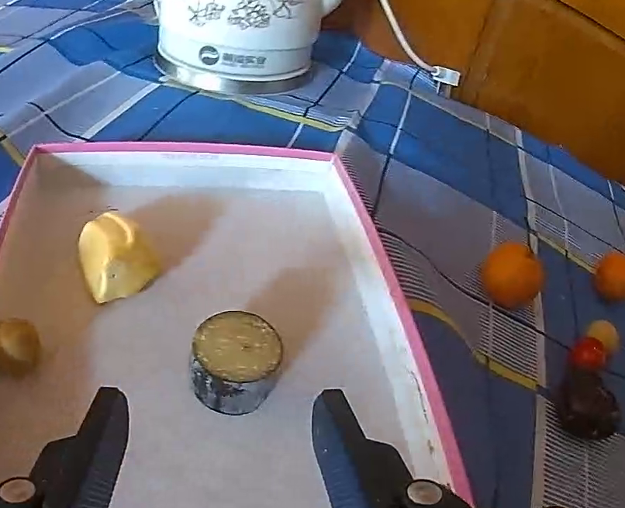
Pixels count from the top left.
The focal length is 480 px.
<question>What is the depth value of the point at 134,13? Give it in inches. Digits only.</question>
<answer>19.1</answer>
<question>Say the depth of the point at 124,496. Give it in inches. Digits only.</question>
<answer>6.0</answer>
<question>i need the depth for the point at 457,57
Give it in inches. Digits only.</question>
<answer>20.5</answer>
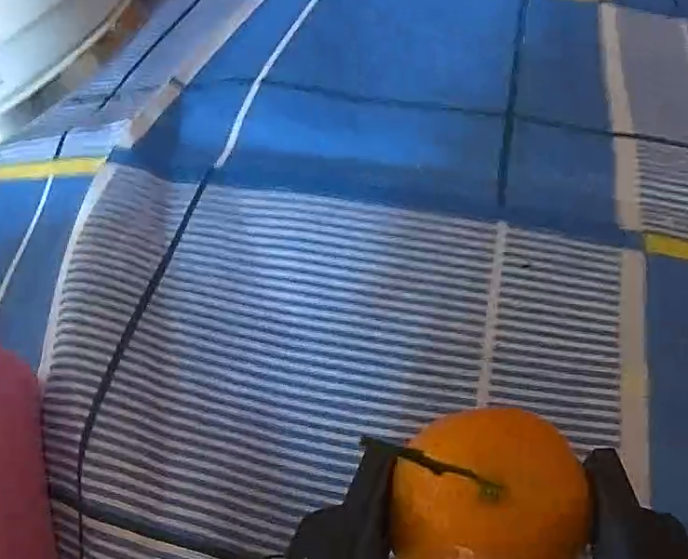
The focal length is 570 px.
<question>What is the depth value of the point at 351,58? Give it in inches. Digits only.</question>
<answer>8.5</answer>
<question>Say the depth of the point at 184,427. Give it in inches. Digits only.</question>
<answer>5.3</answer>
<question>i need the depth for the point at 73,443
Give it in inches. Digits only.</question>
<answer>5.1</answer>
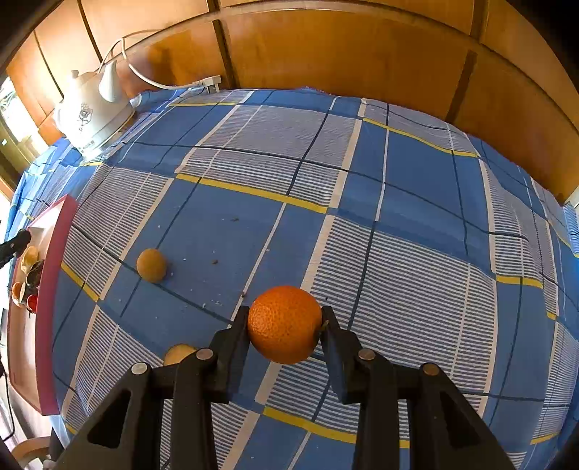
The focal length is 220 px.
<question>What is the depth value of the point at 344,298? Give it in inches. Digits only.</question>
<answer>5.8</answer>
<question>Say the depth of the point at 235,338. Give it in inches. Digits only.</question>
<answer>3.5</answer>
<question>i need the depth for the point at 387,243
Give it in inches. Digits only.</question>
<answer>6.3</answer>
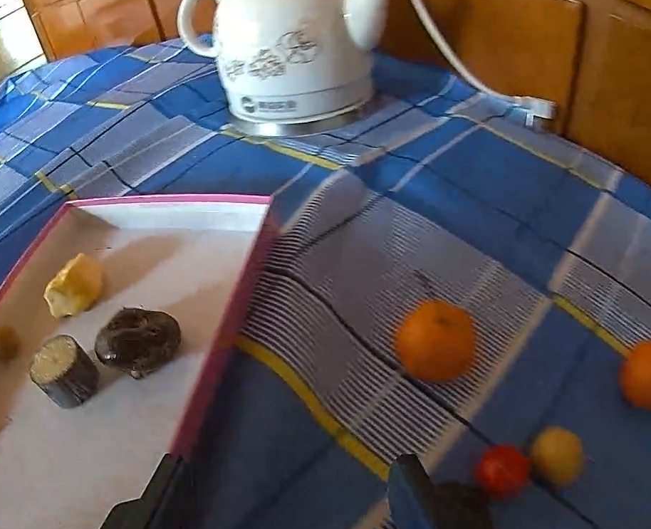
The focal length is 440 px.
<question>What is the depth value of the point at 221,412? Give it in inches. Digits only.</question>
<answer>7.9</answer>
<question>Say the depth of the point at 517,396. Give it in inches. Digits only.</question>
<answer>8.3</answer>
<question>i need the depth for the point at 410,230
Give it in inches. Digits only.</question>
<answer>11.5</answer>
